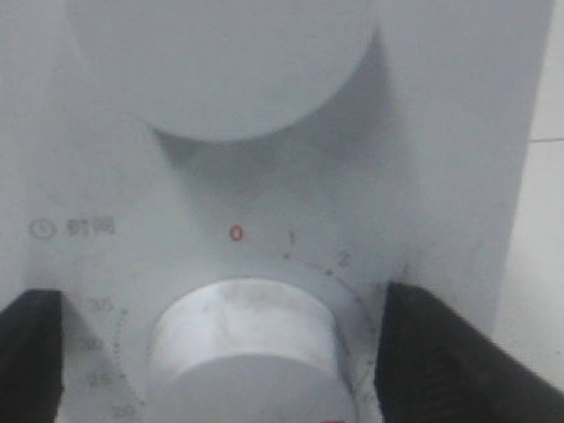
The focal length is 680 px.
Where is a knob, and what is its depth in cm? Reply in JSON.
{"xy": [252, 410], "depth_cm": 11.3}
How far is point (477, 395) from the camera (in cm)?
8.2
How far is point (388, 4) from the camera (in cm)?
9.6
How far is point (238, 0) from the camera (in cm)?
7.8
